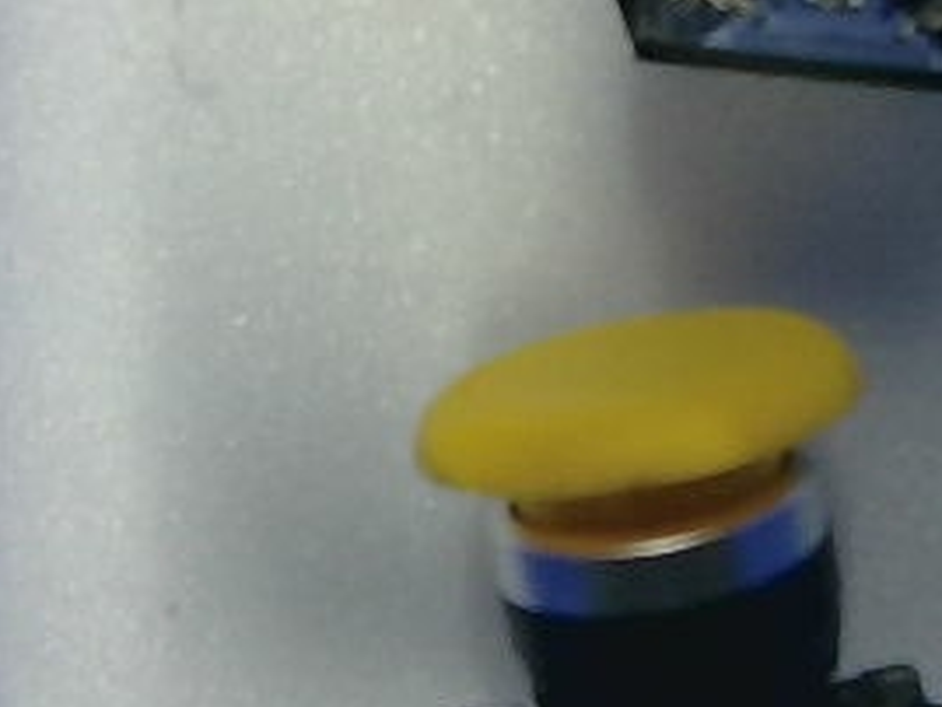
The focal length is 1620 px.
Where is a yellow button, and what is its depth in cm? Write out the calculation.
Position in the image: (695, 393)
Edge pixels: (419, 445), (857, 364)
Span in pixels = sqrt((857 - 419)^2 + (445 - 364)^2) = 445 px
True span ≈ 4.1 cm
Depth = focal length * true span / span in pixels = 1620 * 4.1 / 445 = 14.9 cm
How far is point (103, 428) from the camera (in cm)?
16.4
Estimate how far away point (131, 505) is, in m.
0.165
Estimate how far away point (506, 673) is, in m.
0.167
